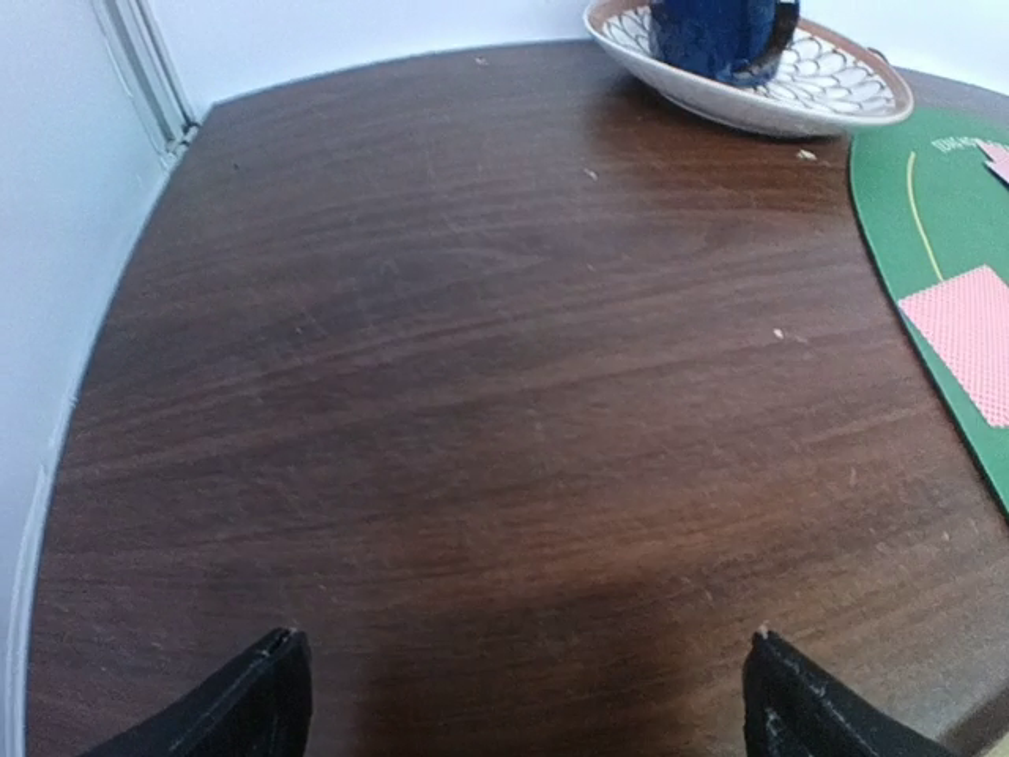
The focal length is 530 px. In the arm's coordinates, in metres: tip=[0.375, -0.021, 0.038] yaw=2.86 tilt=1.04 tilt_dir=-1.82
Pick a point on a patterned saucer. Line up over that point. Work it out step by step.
Patterned saucer: pixel (836, 87)
Going straight down, the gripper lands at: (529, 680)
Error right in the image ≈ 0.206 m
Error up in the image ≈ 0.311 m
Image right, in the arm's axes = (cos(yaw), sin(yaw)) = (cos(2.86), sin(2.86)) = (-0.961, 0.278)
Image up, in the arm's axes = (-sin(yaw), cos(yaw)) = (-0.278, -0.961)
Move = error right * image right + error up * image up = 0.206 * (-0.961, 0.278) + 0.311 * (-0.278, -0.961) = (-0.284, -0.242) m
Goal = tip + move = (0.375, -0.021) + (-0.284, -0.242) = (0.091, -0.263) m
Length of the move = sqrt((-0.284)^2 + (-0.242)^2) = 0.373 m
Already lined up (within 0.02 m)? 0.373 >= 0.02, so no
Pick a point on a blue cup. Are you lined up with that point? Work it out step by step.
Blue cup: pixel (722, 40)
Going straight down, the gripper lands at: (529, 680)
Error right in the image ≈ 0.108 m
Error up in the image ≈ 0.281 m
Image right, in the arm's axes = (cos(yaw), sin(yaw)) = (cos(2.86), sin(2.86)) = (-0.961, 0.278)
Image up, in the arm's axes = (-sin(yaw), cos(yaw)) = (-0.278, -0.961)
Move = error right * image right + error up * image up = 0.108 * (-0.961, 0.278) + 0.281 * (-0.278, -0.961) = (-0.182, -0.240) m
Goal = tip + move = (0.375, -0.021) + (-0.182, -0.240) = (0.193, -0.261) m
Length of the move = sqrt((-0.182)^2 + (-0.240)^2) = 0.301 m
Lined up (within 0.02 m)? 0.301 >= 0.02, so no
